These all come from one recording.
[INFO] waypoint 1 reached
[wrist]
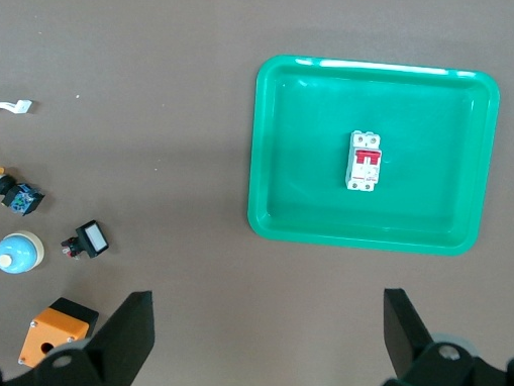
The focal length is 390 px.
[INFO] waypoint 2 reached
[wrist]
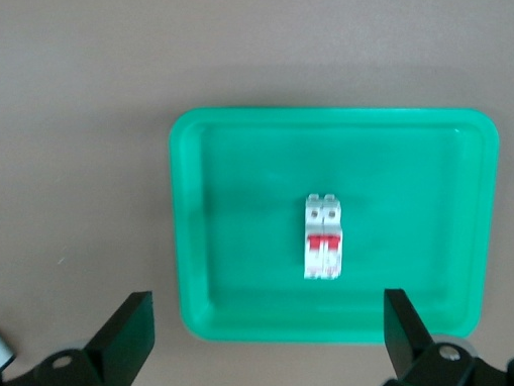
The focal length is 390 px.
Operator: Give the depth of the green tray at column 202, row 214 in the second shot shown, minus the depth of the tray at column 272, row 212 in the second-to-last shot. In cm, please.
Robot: -15.5
